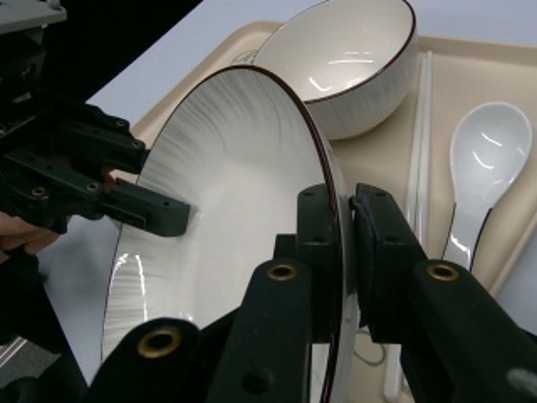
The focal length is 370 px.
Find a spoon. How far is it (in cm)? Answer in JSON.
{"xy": [492, 143], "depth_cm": 20.8}
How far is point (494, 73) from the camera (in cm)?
25.8
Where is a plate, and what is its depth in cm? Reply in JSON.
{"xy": [240, 153], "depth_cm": 19.4}
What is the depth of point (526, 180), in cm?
20.5
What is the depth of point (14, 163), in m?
0.18
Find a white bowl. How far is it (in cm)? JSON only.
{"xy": [338, 52], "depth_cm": 29.2}
